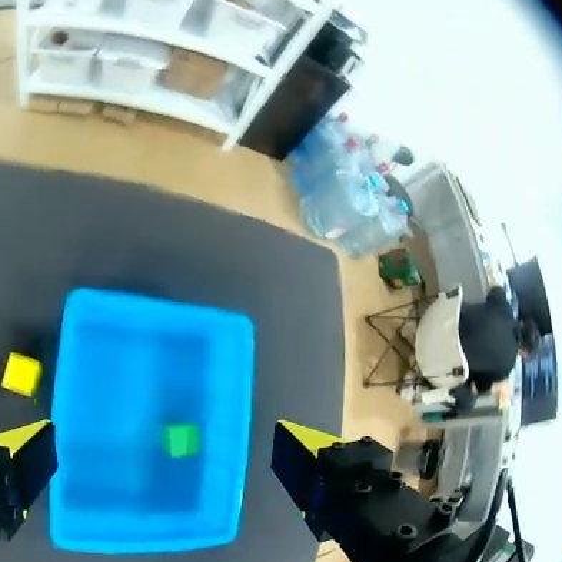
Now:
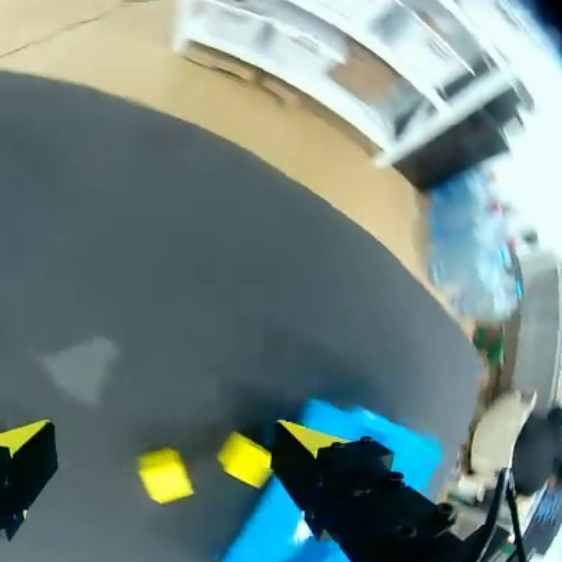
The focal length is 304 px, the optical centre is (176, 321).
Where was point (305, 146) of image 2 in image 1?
[150, 156]
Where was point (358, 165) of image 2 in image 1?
[208, 156]
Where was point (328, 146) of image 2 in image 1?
[173, 149]
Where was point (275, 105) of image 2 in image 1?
[117, 128]
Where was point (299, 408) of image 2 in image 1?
hidden
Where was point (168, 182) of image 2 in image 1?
out of view
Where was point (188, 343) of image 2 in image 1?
out of view
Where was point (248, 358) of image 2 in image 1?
[15, 296]
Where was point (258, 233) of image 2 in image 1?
[12, 211]
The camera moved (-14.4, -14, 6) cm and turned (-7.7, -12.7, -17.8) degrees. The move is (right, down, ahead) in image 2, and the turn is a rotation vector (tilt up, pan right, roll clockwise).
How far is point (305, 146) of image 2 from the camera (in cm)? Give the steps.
Match in image 1: (150, 156)
Lens distortion: too large to triangulate
Depth by eye ≈ 105.7 cm
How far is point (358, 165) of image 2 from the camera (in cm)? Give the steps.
Match in image 1: (208, 156)
Lens distortion: too large to triangulate
Depth by eye ≈ 108.1 cm
